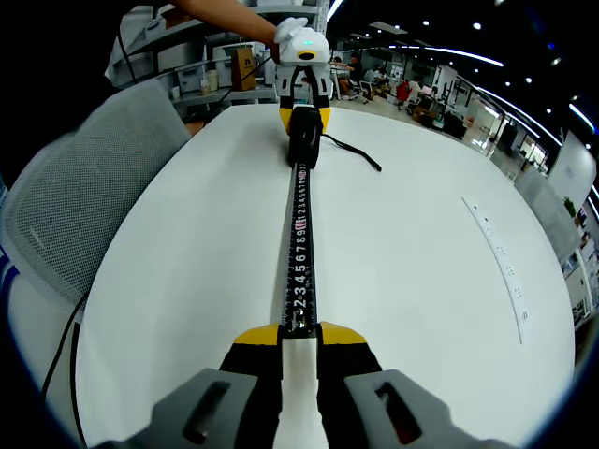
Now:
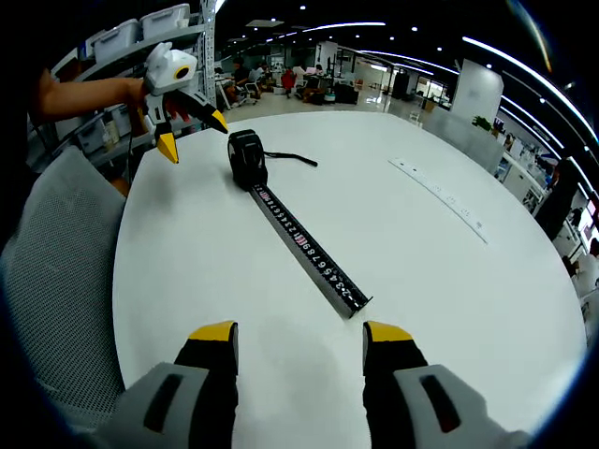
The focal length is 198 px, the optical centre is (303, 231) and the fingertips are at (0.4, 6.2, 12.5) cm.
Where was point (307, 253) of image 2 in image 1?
[295, 240]
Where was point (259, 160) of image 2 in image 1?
[312, 139]
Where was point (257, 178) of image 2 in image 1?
[306, 157]
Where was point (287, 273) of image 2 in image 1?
[269, 254]
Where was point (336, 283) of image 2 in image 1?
[297, 286]
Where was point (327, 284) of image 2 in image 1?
[285, 281]
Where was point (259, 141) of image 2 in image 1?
[320, 122]
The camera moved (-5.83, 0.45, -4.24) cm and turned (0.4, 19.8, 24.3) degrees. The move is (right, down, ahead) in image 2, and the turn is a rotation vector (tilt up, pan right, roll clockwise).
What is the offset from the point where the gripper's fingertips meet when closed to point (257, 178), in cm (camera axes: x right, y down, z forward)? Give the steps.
Match in image 1: (306, 157)
Lens distortion: small
With the camera's turn undone = (306, 157) rotated by (-0.4, -19.8, -24.3) degrees = (203, 173)
Parallax in x = 203 - 257 = -54 px
Pixels from centre = 203 - 303 = -100 px
Depth = (focal length × move right - pixels from centre × move ahead) / parallax = (198 × (-5.83) - (-100) × (-4.24)) / (-54) = (-1154.34 - 424) / (-54) = -1578.34 / (-54) = 29.2 cm
Right of the camera ≈ -7.1 cm
Down from the camera ≈ -8.2 cm
From the fingertips = (right, down, depth) - fingertips = (-7.1, -8.2, 29.2) - (0.4, 6.2, 12.5) = (-7.5, -14.4, 16.7) cm
If I closed now, would that point be between the fingertips? no
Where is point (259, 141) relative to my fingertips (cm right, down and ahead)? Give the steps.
Match in image 1: (320, 122)
Lens distortion: large, but it has little effect on this depth
With the camera's turn undone = (320, 122) rotated by (-0.4, -19.8, -24.3) degrees = (202, 134)
Parallax in x = 202 - 259 = -57 px
Pixels from centre = 202 - 303 = -101 px
Depth = (focal length × move right - pixels from centre × move ahead) / parallax = (198 × (-5.83) - (-101) × (-4.24)) / (-57) = (-1154.34 - 428.24) / (-57) = -1582.58 / (-57) = 27.8 cm
Right of the camera ≈ -6.8 cm
Down from the camera ≈ -13.8 cm
From the fingertips = (right, down, depth) - fingertips = (-6.8, -13.8, 27.8) - (0.4, 6.2, 12.5) = (-7.2, -20.0, 15.3) cm
If I closed now, would that point be between the fingertips? no
